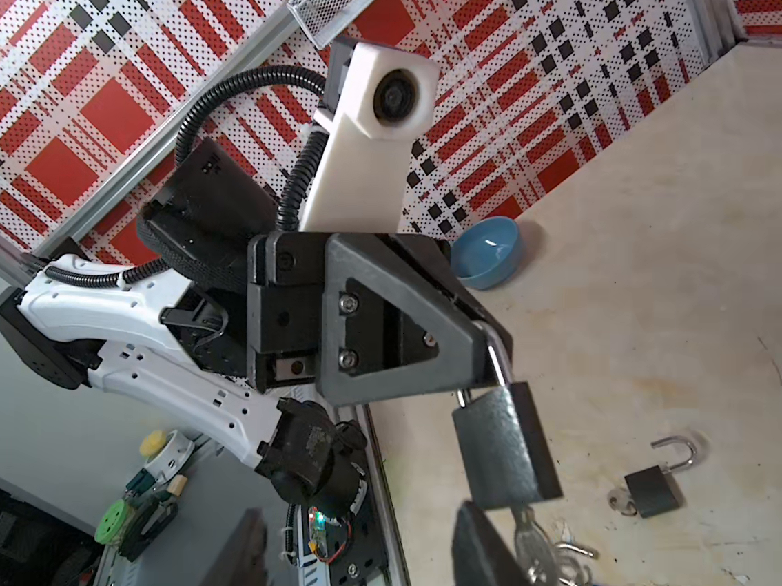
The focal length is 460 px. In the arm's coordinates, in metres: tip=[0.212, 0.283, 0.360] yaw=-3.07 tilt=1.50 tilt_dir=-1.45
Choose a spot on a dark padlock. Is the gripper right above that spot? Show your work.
Dark padlock: pixel (508, 447)
Going straight down, the gripper lands: below the image
Offset right in the image ≈ 0.029 m
Offset up in the image ≈ 0.028 m
Image right, in the arm's axes = (cos(yaw), sin(yaw)) = (cos(-3.07), sin(-3.07)) = (-0.997, -0.072)
Image up, in the arm's axes = (-sin(yaw), cos(yaw)) = (0.072, -0.997)
Move = offset right × image right + offset up × image up = 0.029 × (-0.997, -0.072) + 0.028 × (0.072, -0.997) = (-0.027, -0.030) m
Goal = tip + move = (0.212, 0.283) + (-0.027, -0.030) = (0.185, 0.253) m
Distance to move = √((-0.027)² + (-0.030)²) = 0.040 m
Lined up (within 0.02 m)? 0.040 ≥ 0.02, so no
